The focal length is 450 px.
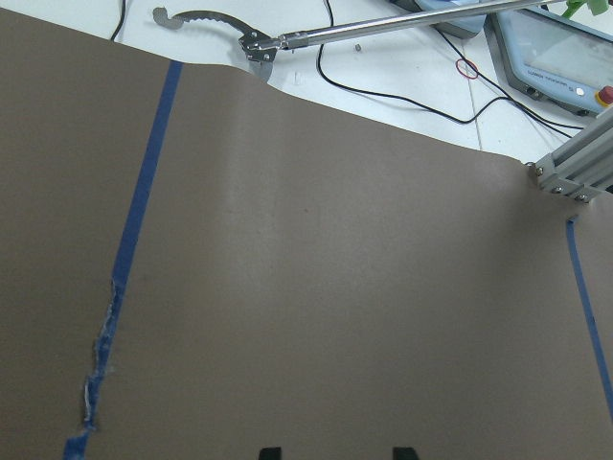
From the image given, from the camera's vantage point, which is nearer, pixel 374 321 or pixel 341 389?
pixel 341 389

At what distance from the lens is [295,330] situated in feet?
0.995

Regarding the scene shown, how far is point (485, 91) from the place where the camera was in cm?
69.4

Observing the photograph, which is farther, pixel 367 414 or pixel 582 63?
pixel 582 63

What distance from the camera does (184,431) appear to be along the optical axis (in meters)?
0.253

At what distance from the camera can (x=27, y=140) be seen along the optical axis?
0.298 metres

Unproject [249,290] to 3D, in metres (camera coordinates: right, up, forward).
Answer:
(-0.039, -0.040, 0.304)

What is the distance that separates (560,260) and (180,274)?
35.1cm

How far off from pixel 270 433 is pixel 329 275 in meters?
0.116

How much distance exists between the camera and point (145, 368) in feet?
0.856

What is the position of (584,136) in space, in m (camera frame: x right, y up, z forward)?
(0.257, 0.089, 0.411)

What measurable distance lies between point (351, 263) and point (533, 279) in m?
0.181

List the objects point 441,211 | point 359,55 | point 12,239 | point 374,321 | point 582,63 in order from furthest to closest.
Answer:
point 582,63 > point 359,55 > point 441,211 > point 374,321 > point 12,239

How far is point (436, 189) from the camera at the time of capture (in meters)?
0.409

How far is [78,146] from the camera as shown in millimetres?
309

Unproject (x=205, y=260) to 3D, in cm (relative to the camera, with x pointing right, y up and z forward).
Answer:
(-6.9, -1.9, 30.3)

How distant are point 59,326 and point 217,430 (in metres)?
0.109

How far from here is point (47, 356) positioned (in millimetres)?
247

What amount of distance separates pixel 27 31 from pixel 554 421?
1.637ft

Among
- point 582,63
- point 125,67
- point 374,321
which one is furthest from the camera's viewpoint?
point 582,63

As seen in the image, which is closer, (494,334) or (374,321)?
(374,321)

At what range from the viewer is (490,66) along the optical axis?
0.732 metres

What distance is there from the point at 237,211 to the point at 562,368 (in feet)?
0.965
